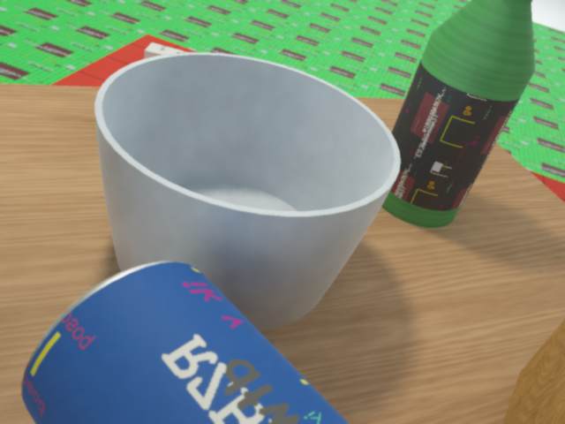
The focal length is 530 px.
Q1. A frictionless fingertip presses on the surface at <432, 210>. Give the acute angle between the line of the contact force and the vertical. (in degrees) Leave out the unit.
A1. 89

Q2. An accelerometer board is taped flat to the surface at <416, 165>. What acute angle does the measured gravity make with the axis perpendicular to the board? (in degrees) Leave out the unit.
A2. 90

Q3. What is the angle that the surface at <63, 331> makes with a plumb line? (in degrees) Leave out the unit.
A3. 48

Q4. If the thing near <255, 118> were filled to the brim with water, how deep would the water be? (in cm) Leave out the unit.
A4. 8.0

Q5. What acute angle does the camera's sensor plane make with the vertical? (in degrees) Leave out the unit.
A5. 37

